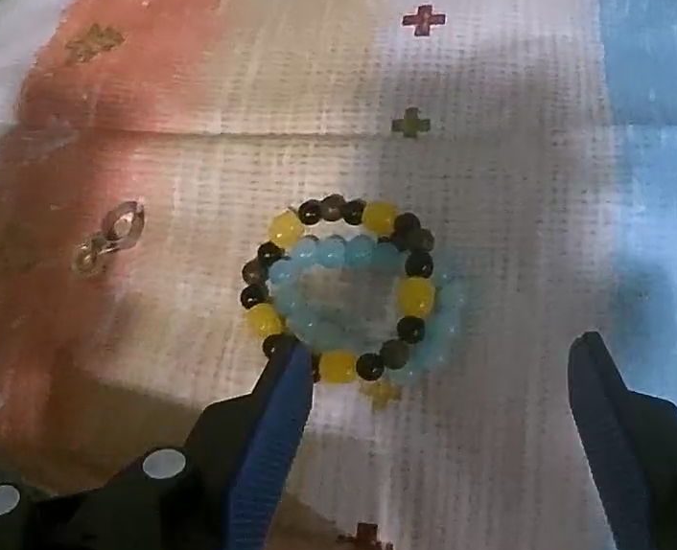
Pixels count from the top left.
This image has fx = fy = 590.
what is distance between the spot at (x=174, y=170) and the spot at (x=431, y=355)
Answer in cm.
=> 14.1 cm
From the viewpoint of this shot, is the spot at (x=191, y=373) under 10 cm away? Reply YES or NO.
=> NO
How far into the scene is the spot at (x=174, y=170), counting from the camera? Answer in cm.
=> 25.8 cm
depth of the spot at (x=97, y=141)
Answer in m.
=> 0.274 m
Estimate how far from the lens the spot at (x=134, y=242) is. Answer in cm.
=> 25.0 cm
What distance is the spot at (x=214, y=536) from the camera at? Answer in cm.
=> 7.5 cm
